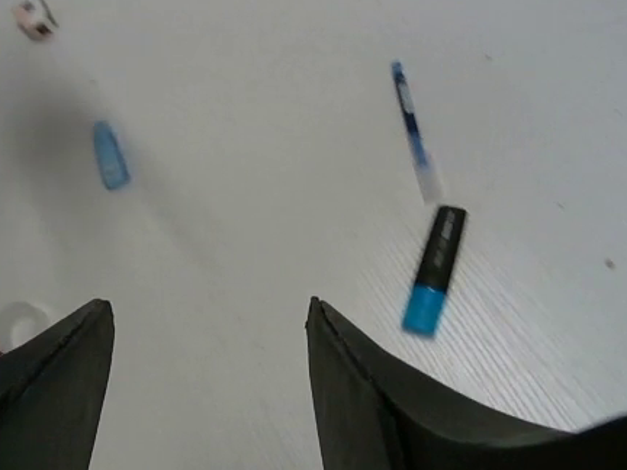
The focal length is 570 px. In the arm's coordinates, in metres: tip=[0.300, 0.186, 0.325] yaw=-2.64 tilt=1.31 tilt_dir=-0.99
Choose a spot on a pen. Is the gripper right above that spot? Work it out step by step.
Pen: at (428, 183)
Spot straight below the gripper: (346, 431)
Offset right in the picture ≈ 0.083 m
Offset up in the picture ≈ 0.197 m
Picture right, in the arm's axes = (cos(yaw), sin(yaw)) = (cos(-2.64), sin(-2.64)) = (-0.877, -0.481)
Picture up, in the arm's axes = (-sin(yaw), cos(yaw)) = (0.481, -0.877)
Move = offset right × picture right + offset up × picture up = 0.083 × (-0.877, -0.481) + 0.197 × (0.481, -0.877) = (0.022, -0.213) m
Goal = tip + move = (0.300, 0.186) + (0.022, -0.213) = (0.322, -0.027) m
Length of the move = √(0.022² + (-0.213)²) = 0.214 m
Lined up (within 0.02 m)? 0.214 ≥ 0.02, so no
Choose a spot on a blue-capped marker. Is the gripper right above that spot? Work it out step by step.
Blue-capped marker: at (439, 260)
Spot straight below the gripper: (346, 431)
Offset right in the picture ≈ 0.081 m
Offset up in the picture ≈ 0.123 m
Picture right, in the arm's axes = (cos(yaw), sin(yaw)) = (cos(-2.64), sin(-2.64)) = (-0.877, -0.481)
Picture up, in the arm's axes = (-sin(yaw), cos(yaw)) = (0.481, -0.877)
Move = offset right × picture right + offset up × picture up = 0.081 × (-0.877, -0.481) + 0.123 × (0.481, -0.877) = (-0.012, -0.147) m
Goal = tip + move = (0.300, 0.186) + (-0.012, -0.147) = (0.288, 0.039) m
Length of the move = √((-0.012)² + (-0.147)²) = 0.147 m
Lined up (within 0.02 m)? 0.147 ≥ 0.02, so no
